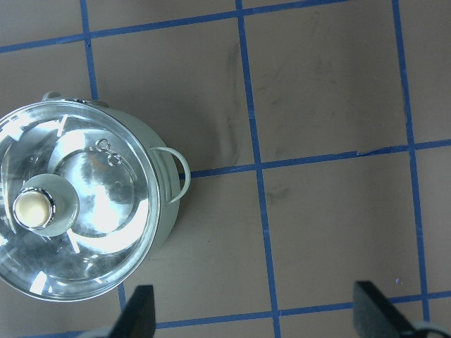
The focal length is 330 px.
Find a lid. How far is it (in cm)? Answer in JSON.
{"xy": [88, 155], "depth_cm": 42.8}
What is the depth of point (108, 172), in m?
0.428
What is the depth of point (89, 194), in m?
0.431
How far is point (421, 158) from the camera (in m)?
0.502
